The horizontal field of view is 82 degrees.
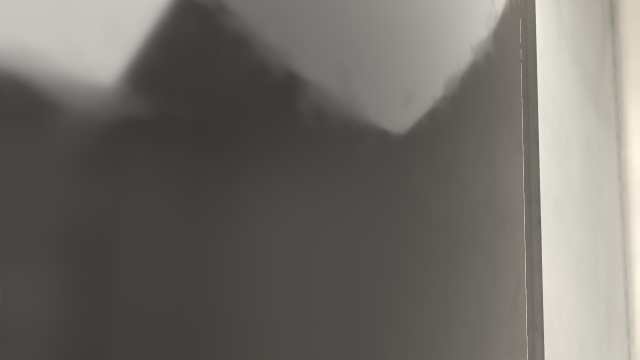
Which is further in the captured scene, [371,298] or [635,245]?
[635,245]

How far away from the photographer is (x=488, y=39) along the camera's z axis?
0.332m

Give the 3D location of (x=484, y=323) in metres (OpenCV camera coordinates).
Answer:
(0.132, 0.115, 0.296)

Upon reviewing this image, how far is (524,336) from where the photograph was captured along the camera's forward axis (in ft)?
1.137

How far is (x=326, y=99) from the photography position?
195 mm

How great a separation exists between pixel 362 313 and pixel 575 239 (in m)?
0.905

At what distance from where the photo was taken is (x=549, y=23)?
0.850 m

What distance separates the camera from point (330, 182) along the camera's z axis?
0.193 metres

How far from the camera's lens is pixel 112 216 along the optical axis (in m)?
0.125

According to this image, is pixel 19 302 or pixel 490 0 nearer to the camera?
pixel 19 302

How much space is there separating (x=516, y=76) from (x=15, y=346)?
1.370ft

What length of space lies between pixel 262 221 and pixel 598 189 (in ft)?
3.992

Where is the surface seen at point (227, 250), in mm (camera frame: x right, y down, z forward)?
(-38, 29, 152)

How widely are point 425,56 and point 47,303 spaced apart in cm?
25.0

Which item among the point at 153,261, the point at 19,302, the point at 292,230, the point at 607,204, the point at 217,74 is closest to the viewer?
the point at 19,302

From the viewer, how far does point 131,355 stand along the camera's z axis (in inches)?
4.99

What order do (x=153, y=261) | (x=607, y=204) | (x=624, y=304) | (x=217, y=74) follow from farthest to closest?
(x=624, y=304) > (x=607, y=204) > (x=217, y=74) > (x=153, y=261)

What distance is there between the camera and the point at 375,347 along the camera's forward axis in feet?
0.685

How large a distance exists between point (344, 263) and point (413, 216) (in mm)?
68

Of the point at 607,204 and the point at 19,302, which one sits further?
the point at 607,204

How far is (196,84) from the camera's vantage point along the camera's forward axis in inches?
5.82

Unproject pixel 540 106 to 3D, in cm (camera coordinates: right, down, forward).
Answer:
(46.5, -15.5, 77.8)

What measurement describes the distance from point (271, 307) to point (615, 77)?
162.3 cm
